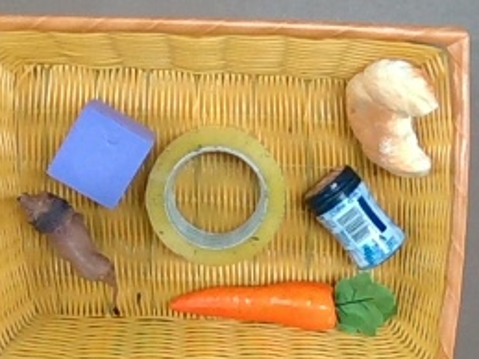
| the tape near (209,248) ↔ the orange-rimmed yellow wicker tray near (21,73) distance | 21 centimeters. |
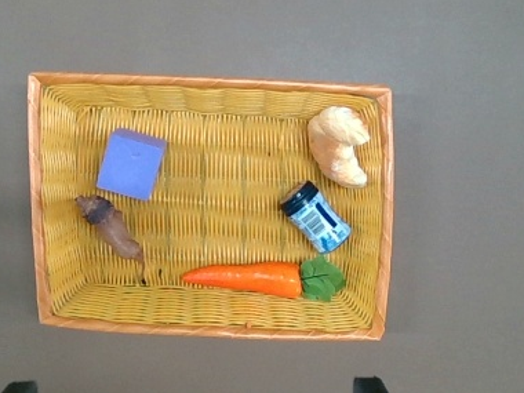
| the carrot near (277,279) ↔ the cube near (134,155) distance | 22 centimeters. |
